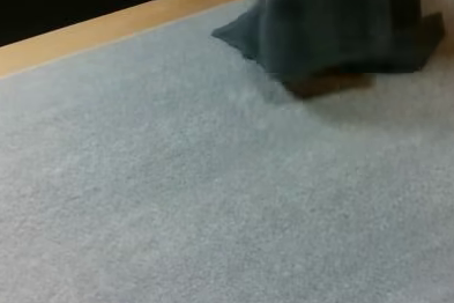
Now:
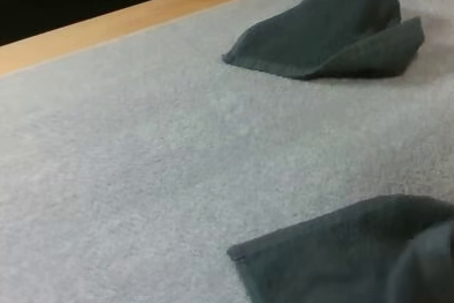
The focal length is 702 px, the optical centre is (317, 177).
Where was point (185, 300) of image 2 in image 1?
[204, 293]
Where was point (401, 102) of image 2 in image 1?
[421, 97]
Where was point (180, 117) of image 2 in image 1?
[200, 111]
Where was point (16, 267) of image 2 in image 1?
[38, 259]
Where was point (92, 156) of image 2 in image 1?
[113, 150]
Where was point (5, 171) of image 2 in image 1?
[27, 164]
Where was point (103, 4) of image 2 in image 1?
out of view
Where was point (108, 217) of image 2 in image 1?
[128, 211]
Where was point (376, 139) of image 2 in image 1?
[395, 134]
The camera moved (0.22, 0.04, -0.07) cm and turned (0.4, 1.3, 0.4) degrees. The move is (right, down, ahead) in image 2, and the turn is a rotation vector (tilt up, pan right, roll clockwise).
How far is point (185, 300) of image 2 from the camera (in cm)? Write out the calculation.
Same point in image 1: (204, 293)
Lens distortion: small
Without the rotation = (204, 293) rotated by (-0.4, -1.3, -0.4) degrees = (188, 299)
Parallax in x = 188 - 185 = 3 px, too small to triangulate
Depth by eye ≈ 49.1 cm
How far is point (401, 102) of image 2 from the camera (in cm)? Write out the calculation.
Same point in image 1: (421, 97)
Lens distortion: small
Without the rotation = (421, 97) rotated by (-0.4, -1.3, -0.4) degrees = (404, 102)
Parallax in x = 404 - 401 = 3 px, too small to triangulate
Depth by eye ≈ 66.2 cm
